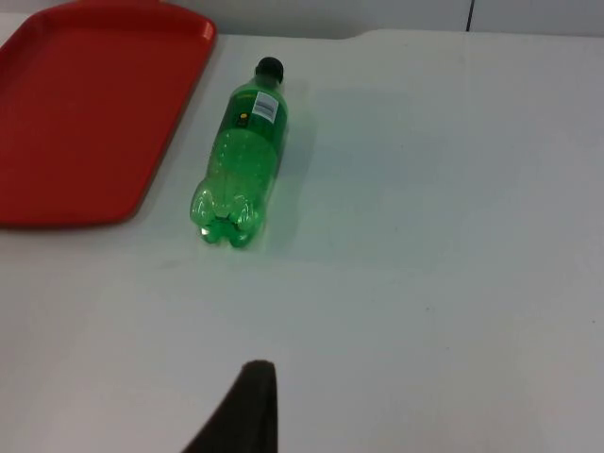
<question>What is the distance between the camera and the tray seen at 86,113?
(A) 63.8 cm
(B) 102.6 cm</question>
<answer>A</answer>
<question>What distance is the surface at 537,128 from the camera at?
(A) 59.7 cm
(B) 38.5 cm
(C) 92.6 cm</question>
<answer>A</answer>
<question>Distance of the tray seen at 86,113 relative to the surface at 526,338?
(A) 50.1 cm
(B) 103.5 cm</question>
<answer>A</answer>
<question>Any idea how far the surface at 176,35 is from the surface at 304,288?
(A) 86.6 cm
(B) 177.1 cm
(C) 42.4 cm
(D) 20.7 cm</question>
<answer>C</answer>
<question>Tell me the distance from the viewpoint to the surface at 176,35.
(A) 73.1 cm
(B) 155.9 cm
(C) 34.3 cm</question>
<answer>A</answer>
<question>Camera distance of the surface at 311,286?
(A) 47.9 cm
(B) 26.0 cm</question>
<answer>A</answer>
